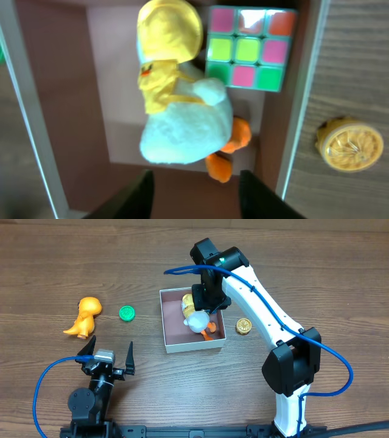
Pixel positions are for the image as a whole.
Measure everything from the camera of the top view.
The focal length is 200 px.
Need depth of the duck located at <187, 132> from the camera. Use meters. Approx. 0.148 meters
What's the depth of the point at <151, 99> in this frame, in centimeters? Approx. 15.4 centimeters
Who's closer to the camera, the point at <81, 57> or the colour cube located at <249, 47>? The colour cube located at <249, 47>
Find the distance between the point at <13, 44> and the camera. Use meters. Approx. 0.136 meters
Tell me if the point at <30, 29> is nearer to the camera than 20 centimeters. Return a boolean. True
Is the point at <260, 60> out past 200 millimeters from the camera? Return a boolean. False
